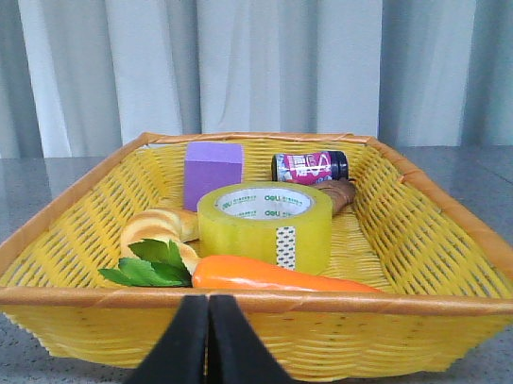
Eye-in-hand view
Counting only the direction the gripper points, the tape is ahead of the jaw tips by 8.6 in.
Counting only the direction the gripper points, the yellow basket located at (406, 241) is ahead of the jaw tips by 9.1 in.
Counting only the direction the gripper points, the purple cube is ahead of the jaw tips by 14.1 in.
The off-center distance of the tape from the gripper centerline is 1.6 in right.
Taken left-right from the claw, the yellow basket is located 5.8 in right.
